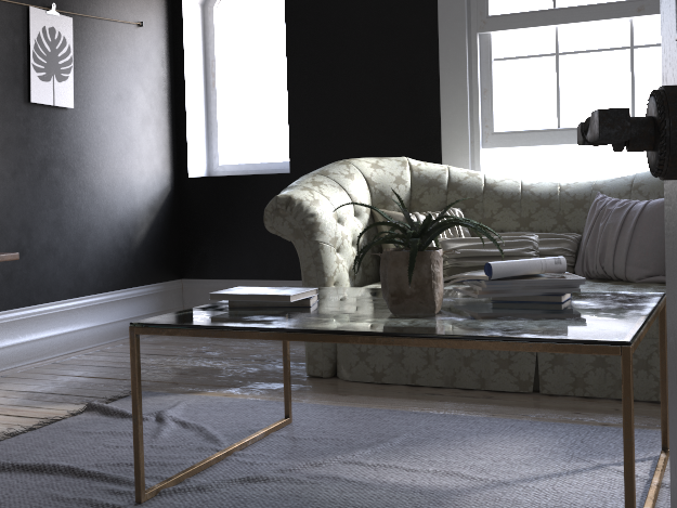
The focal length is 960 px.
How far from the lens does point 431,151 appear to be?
6303 mm

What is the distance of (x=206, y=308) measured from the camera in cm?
323

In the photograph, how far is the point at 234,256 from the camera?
6.92 meters

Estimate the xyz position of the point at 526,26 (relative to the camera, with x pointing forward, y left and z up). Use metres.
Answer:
(5.90, -1.14, 1.39)

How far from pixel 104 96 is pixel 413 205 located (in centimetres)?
220

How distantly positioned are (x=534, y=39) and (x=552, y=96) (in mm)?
374

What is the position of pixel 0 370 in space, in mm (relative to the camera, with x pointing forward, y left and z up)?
(5256, 1882, -654)

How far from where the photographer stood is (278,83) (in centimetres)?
706

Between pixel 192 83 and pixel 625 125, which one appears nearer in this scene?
pixel 625 125

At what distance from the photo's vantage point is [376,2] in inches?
251

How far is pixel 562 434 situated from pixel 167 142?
13.5 feet

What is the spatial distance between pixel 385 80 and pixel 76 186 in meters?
2.14

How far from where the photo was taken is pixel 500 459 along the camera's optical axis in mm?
3377

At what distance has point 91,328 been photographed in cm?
604

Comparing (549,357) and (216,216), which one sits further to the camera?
(216,216)

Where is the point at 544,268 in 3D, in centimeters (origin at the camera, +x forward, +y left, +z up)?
(318, -67, -4)

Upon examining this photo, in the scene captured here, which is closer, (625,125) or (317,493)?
(625,125)

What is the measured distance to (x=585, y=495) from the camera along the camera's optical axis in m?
2.99

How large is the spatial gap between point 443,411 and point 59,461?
162cm

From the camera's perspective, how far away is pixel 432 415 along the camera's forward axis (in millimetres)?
4040

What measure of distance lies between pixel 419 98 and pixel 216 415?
2.98 metres

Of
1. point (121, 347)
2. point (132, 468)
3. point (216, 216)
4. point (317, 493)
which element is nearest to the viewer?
point (317, 493)

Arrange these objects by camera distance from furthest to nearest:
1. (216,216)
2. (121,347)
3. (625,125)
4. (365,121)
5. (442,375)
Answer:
(216,216) > (365,121) > (121,347) > (442,375) > (625,125)
